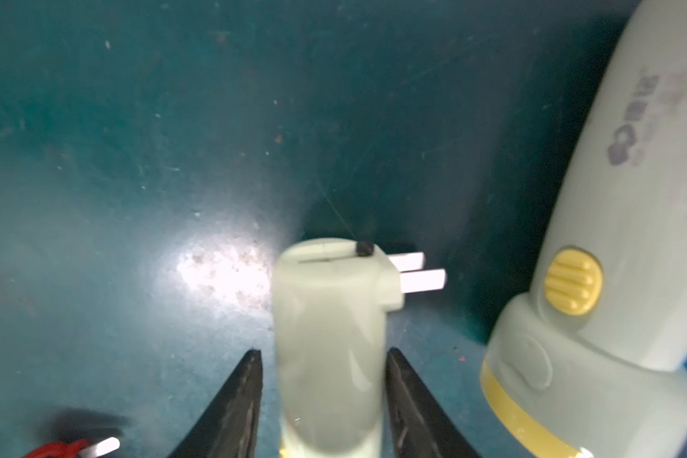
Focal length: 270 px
fingertip-to-pale green flashlight located at (324, 331) distance = 24 mm
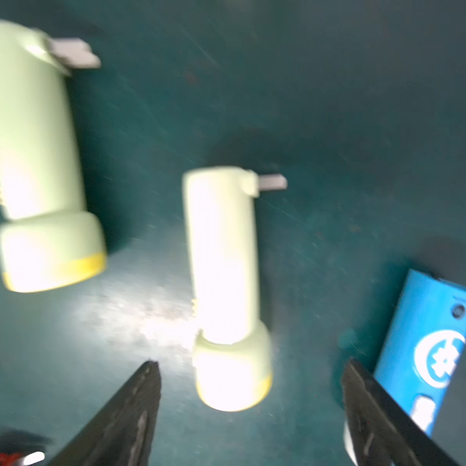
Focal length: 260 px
fingertip-to-blue flashlight located at (431, 343) distance = 117 mm
